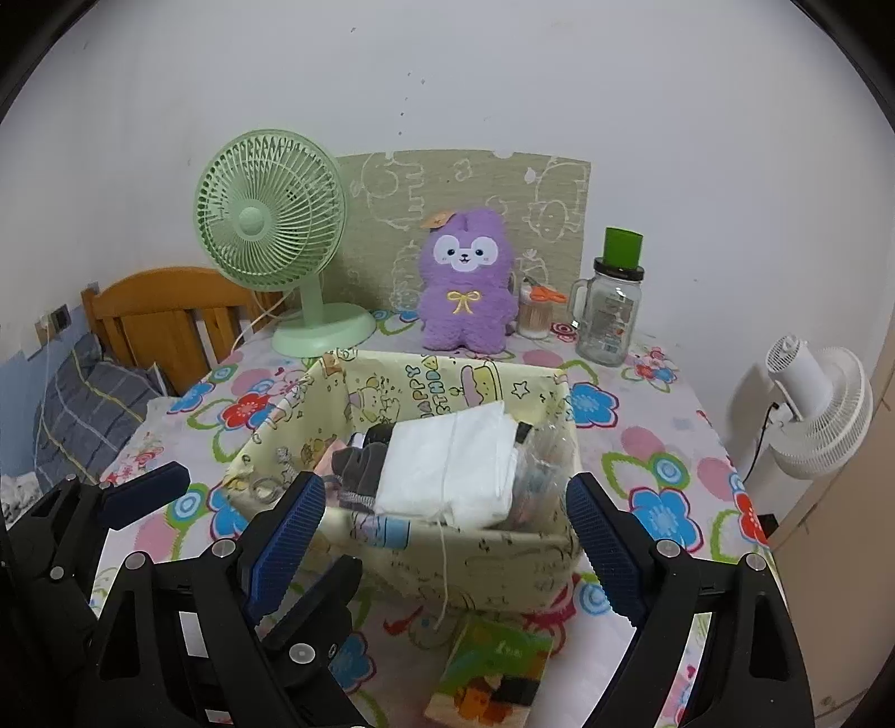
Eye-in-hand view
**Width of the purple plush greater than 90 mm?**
Yes

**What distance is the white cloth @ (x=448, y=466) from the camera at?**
185 mm

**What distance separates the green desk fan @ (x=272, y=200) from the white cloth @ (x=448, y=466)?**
347 mm

